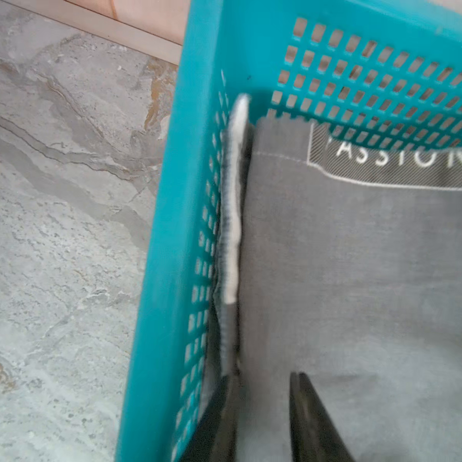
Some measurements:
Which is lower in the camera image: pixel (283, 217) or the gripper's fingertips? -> The gripper's fingertips.
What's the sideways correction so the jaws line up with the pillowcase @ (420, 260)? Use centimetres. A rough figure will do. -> Right 8 centimetres.
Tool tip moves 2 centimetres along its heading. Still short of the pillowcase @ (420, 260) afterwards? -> Yep.
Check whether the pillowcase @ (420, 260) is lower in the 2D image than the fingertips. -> Nope.
